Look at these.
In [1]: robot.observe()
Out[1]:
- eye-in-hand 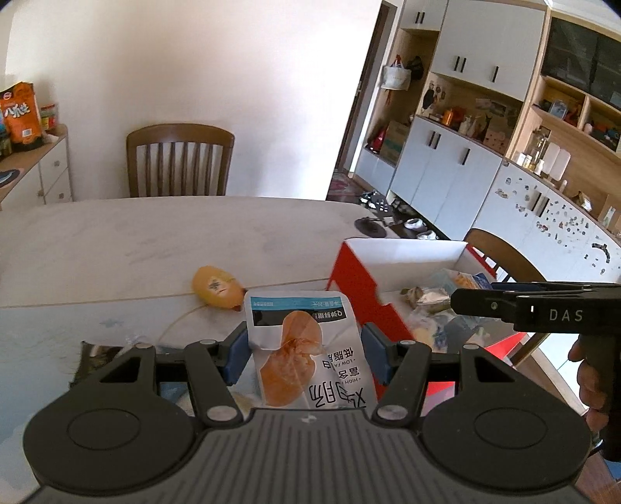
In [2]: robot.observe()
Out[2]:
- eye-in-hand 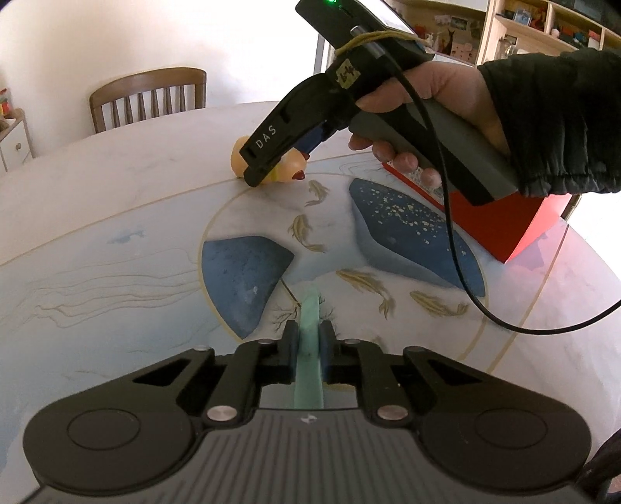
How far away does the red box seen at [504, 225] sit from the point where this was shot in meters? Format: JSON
{"estimate_m": 0.233}

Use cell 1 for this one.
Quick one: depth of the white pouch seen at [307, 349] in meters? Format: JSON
{"estimate_m": 0.137}

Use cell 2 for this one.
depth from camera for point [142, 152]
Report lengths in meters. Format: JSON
{"estimate_m": 0.333}

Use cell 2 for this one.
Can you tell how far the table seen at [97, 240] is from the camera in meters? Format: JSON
{"estimate_m": 0.206}

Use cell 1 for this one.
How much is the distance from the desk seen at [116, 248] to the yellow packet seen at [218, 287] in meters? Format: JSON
{"estimate_m": 0.226}

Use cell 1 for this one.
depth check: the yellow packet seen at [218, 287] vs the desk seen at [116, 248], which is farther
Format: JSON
{"estimate": "desk"}

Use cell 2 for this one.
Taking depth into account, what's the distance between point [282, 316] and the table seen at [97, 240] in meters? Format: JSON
{"estimate_m": 0.178}

